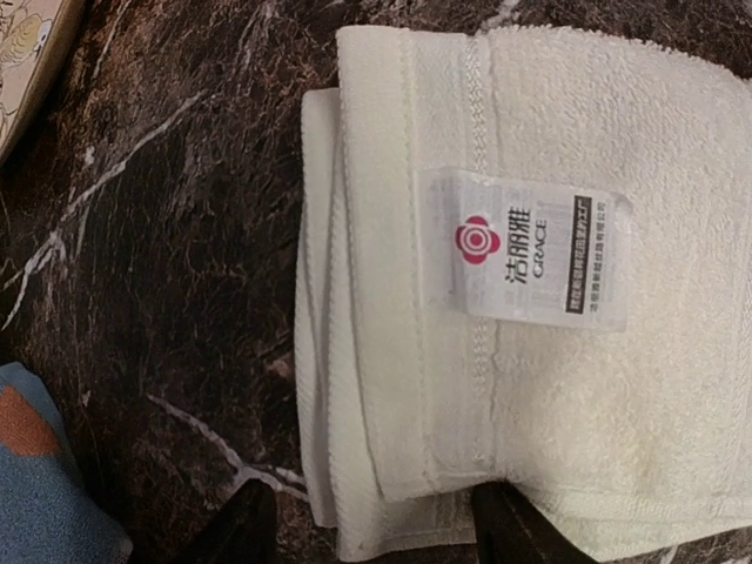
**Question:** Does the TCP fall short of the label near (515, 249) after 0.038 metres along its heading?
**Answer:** Nope.

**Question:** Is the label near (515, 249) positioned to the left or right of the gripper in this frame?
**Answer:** Right.

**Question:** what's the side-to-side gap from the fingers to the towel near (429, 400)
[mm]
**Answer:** Right: 13 millimetres.

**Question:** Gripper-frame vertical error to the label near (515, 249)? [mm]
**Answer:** Up: 57 millimetres.

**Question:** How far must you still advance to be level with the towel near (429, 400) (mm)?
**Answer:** 15 millimetres.

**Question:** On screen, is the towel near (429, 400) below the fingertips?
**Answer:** Nope.

